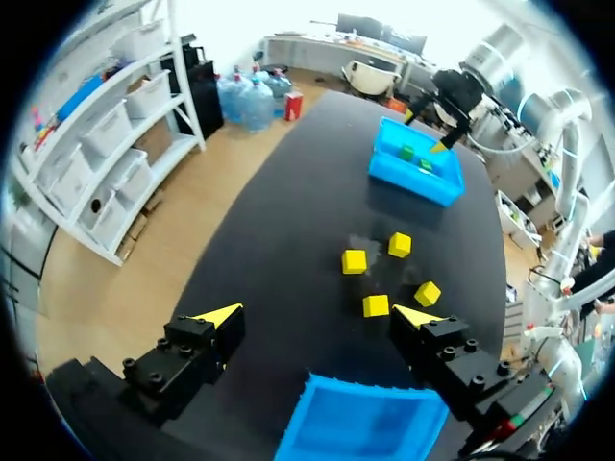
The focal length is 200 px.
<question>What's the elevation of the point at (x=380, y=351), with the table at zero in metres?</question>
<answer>Its height is 0.000 m.</answer>
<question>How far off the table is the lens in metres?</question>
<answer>It's 0.309 m up.</answer>
